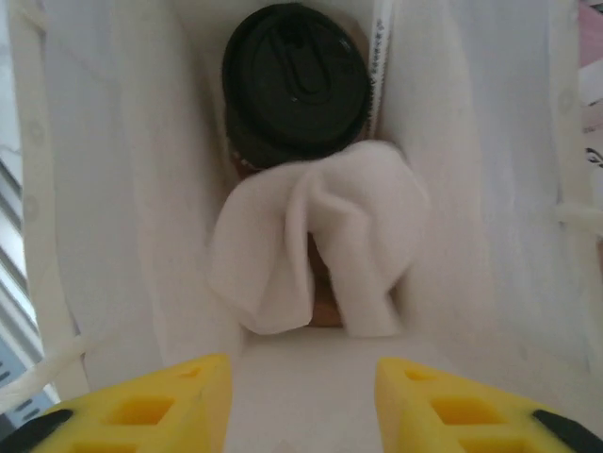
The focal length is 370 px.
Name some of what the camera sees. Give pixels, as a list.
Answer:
- crumpled white napkin (362, 247)

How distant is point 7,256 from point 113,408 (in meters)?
0.353

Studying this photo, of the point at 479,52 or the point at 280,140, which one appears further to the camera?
the point at 280,140

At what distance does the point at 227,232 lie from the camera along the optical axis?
0.663 ft

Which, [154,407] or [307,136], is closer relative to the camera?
[154,407]

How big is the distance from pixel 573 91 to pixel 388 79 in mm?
129

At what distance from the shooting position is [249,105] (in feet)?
0.621

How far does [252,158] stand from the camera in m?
0.218

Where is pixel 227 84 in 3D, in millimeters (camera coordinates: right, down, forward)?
(-38, -74, 188)

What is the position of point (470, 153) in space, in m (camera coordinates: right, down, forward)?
(0.063, -0.028, 0.137)

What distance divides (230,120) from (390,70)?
0.090 metres

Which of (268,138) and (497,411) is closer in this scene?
(497,411)

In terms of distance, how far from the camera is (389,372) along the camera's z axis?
8.0 centimetres

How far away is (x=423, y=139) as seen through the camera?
0.575ft

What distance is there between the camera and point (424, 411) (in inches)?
2.49

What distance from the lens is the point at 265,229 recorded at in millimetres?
208

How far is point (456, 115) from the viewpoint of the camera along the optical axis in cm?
14.2

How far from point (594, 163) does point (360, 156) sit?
284 millimetres
